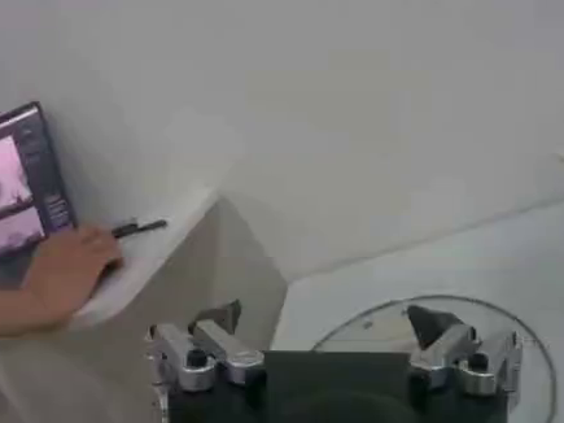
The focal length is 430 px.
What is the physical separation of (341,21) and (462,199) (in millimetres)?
334

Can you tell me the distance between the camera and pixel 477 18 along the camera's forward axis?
1.919ft

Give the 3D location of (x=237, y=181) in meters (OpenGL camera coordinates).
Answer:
(-0.074, 0.052, -0.744)

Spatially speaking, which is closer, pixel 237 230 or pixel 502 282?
pixel 502 282

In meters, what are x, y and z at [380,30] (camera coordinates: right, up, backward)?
(0.145, 0.265, -0.616)

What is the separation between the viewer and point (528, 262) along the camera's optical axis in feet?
1.789

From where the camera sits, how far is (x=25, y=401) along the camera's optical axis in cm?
103.1

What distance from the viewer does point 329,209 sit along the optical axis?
72.8 cm

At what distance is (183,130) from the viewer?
0.732 meters

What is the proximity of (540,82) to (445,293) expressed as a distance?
1.107 ft

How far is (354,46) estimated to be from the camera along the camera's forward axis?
24.82 inches

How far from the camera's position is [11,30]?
0.731m

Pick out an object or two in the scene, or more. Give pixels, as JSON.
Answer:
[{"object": "glass lid", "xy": [492, 319]}]

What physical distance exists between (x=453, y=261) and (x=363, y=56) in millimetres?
333

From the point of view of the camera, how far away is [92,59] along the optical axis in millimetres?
720

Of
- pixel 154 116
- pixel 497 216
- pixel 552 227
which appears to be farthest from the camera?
pixel 154 116

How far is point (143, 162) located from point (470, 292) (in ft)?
1.869

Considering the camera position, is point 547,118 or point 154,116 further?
point 154,116
